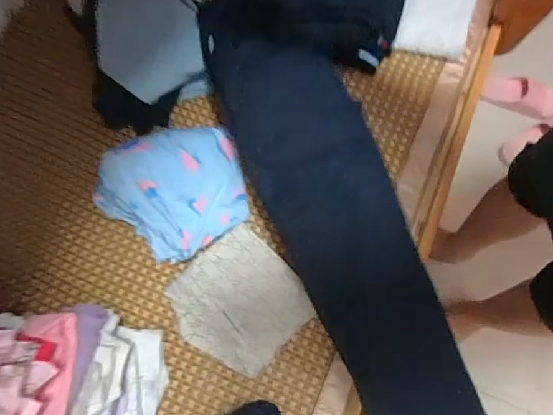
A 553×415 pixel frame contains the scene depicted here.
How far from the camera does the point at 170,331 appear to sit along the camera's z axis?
2.065 feet

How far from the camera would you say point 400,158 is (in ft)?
2.33

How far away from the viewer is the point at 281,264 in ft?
2.10

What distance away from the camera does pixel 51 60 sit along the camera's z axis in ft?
2.49

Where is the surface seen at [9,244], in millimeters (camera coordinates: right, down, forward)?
(-458, 63, 679)

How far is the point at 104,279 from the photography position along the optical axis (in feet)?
2.14

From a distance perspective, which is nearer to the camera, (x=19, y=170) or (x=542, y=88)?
(x=19, y=170)

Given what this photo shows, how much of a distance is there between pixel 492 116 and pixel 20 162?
45.64 inches

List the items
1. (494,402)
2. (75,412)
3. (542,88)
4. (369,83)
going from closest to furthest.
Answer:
(75,412) < (369,83) < (494,402) < (542,88)

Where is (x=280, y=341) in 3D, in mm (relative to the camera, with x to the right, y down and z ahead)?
(6, 206, 606)

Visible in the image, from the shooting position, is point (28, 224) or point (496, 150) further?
point (496, 150)

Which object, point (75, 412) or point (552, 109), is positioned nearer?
point (75, 412)

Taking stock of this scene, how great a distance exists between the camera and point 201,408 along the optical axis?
60.1cm

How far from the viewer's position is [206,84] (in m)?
0.72

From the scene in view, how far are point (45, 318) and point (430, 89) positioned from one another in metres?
0.72

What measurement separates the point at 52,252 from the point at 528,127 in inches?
47.02

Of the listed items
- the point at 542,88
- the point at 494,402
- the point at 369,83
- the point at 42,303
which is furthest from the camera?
the point at 542,88

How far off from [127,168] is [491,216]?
718mm

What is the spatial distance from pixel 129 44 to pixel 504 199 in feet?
2.51

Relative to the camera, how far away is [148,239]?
0.66 m

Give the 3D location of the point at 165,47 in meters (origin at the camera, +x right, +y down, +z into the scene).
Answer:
(-0.195, -0.283, 0.700)

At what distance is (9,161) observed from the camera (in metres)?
0.71

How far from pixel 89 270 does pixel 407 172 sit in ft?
1.88
